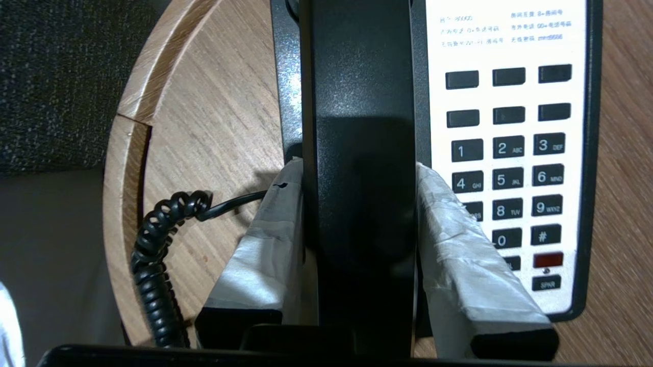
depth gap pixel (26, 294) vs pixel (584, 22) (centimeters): 13.4
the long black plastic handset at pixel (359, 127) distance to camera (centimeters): 11.5
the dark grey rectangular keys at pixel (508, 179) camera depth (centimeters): 15.4
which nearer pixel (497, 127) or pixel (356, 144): pixel (356, 144)
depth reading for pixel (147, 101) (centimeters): 19.0
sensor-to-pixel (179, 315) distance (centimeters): 19.8
